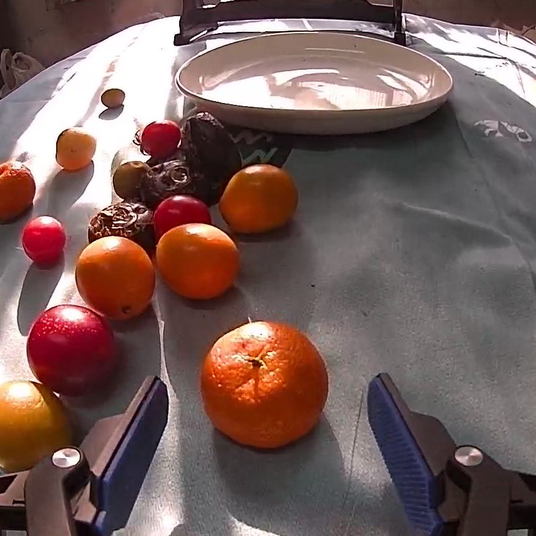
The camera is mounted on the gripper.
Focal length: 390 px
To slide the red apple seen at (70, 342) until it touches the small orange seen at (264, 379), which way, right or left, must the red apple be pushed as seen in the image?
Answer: right
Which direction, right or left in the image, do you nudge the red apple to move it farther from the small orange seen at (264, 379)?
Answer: left
